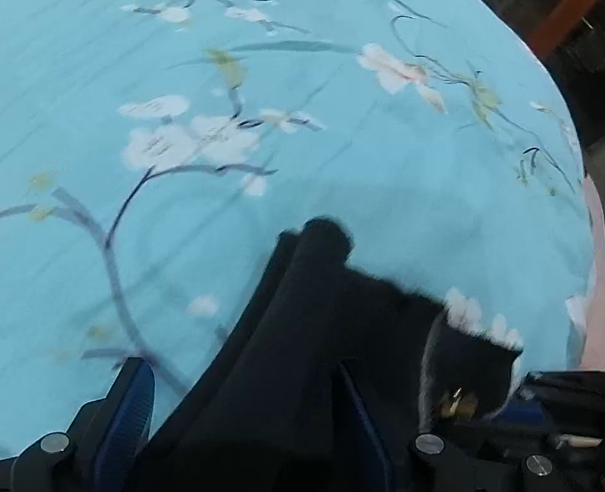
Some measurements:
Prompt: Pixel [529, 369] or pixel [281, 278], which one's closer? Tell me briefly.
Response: It looks like pixel [281, 278] is nearer.

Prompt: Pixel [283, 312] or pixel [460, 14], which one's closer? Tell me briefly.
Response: It looks like pixel [283, 312] is nearer.

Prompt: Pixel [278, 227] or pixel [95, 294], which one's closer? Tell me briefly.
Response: It looks like pixel [95, 294] is nearer.

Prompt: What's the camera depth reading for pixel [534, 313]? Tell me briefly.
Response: I'd estimate 19.2 cm.

